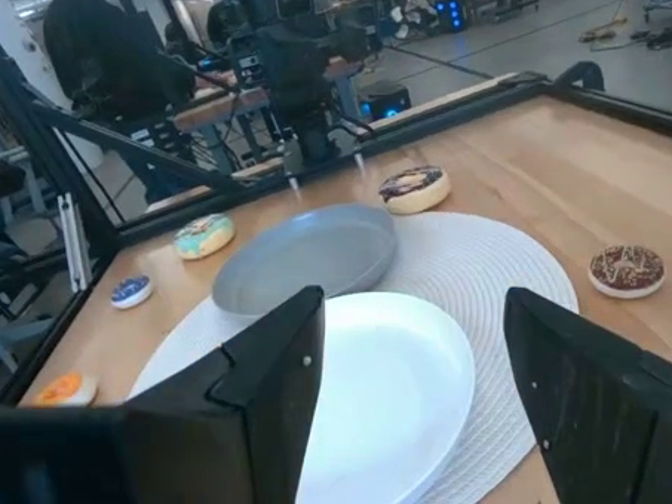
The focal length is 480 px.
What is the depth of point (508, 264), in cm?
40.0
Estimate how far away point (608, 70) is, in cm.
317.6
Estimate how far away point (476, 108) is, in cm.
75.3
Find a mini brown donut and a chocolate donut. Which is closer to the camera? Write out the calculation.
Mini brown donut: at (628, 267), depth ≈ 33.6 cm
Chocolate donut: at (413, 191), depth ≈ 53.8 cm
Compare the depths: 33.6 < 53.8
Closer: mini brown donut
